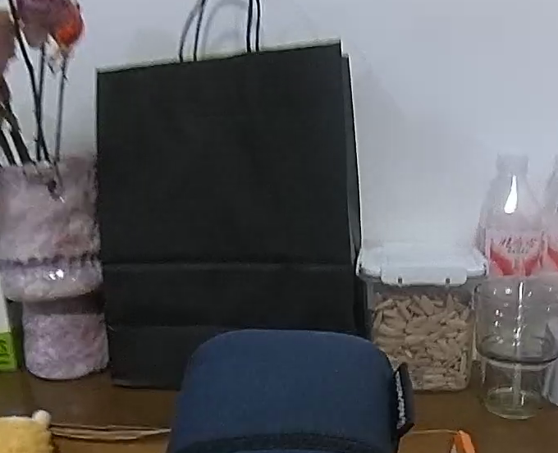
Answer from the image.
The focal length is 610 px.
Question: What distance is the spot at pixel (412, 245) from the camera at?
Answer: 63.2 cm

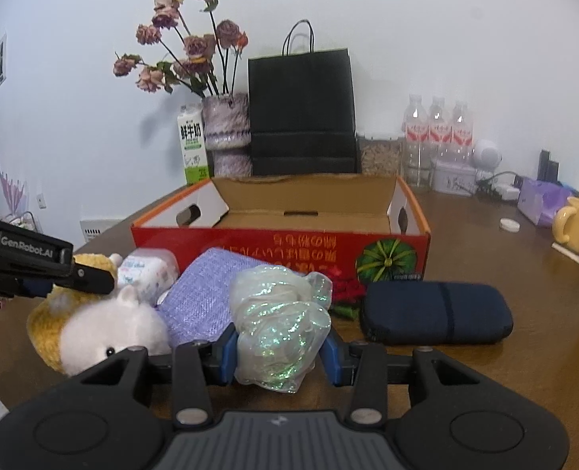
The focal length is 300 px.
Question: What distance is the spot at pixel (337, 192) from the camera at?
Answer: 48.3 cm

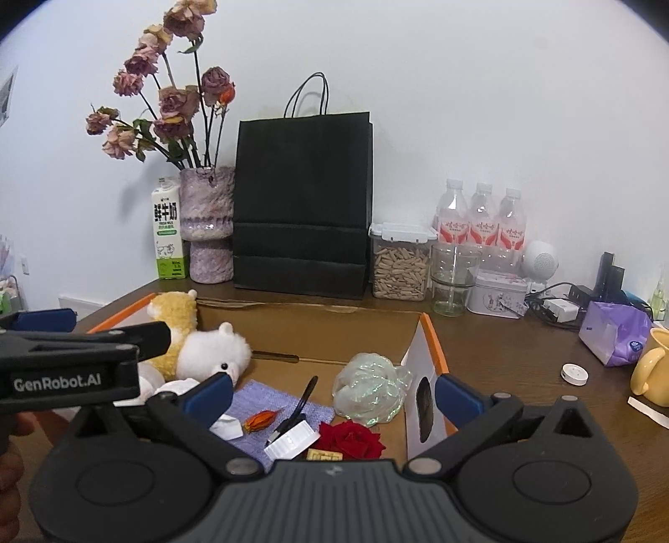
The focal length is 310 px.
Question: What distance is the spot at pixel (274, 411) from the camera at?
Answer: 25.9 cm

